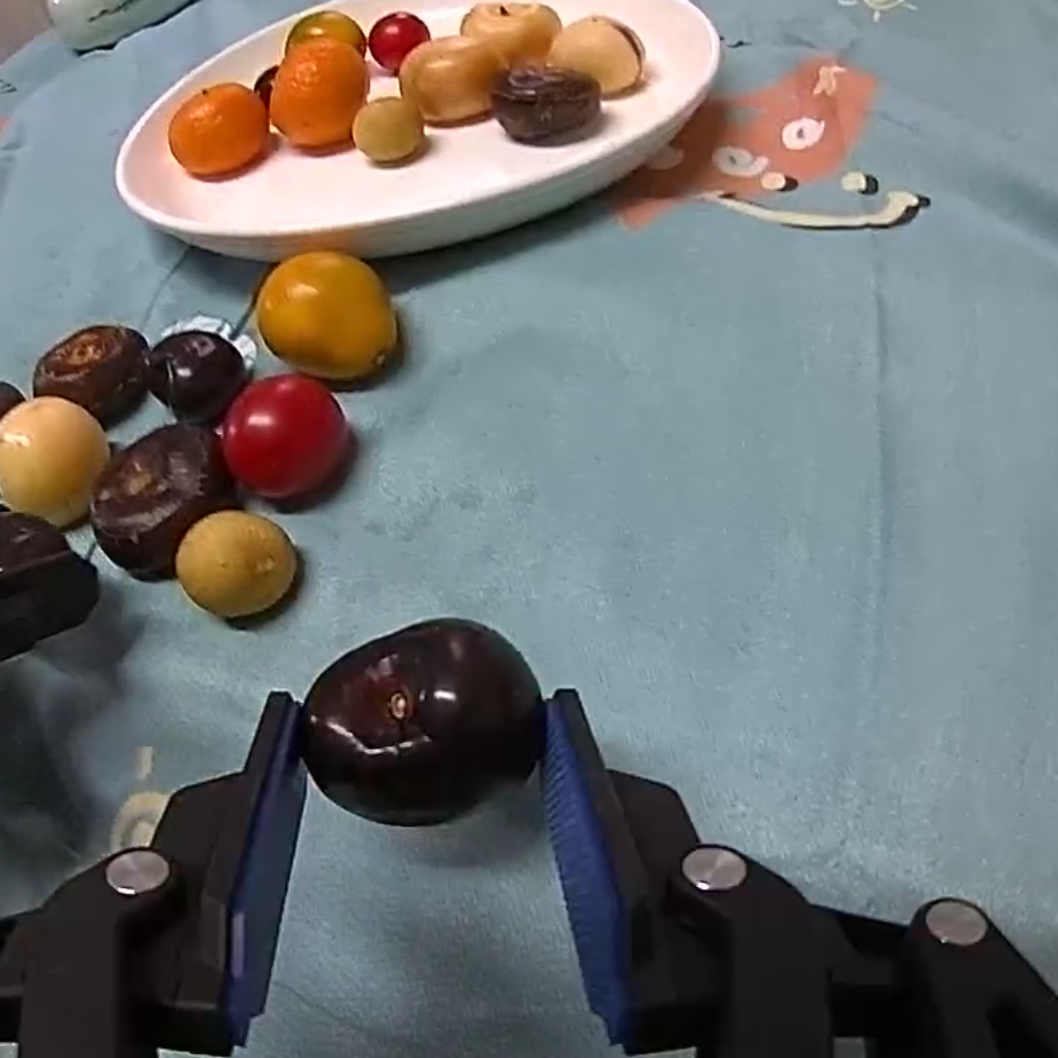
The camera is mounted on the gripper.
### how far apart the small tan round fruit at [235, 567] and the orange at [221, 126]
approx 21.7 cm

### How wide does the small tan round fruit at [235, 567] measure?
It measures about 2.8 cm.

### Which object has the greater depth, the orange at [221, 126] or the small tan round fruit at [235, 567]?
That would be the orange.

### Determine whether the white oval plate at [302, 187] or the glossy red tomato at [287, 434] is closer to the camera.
The glossy red tomato is closer to the camera.

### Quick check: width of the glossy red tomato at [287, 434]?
3.2 cm, roughly.

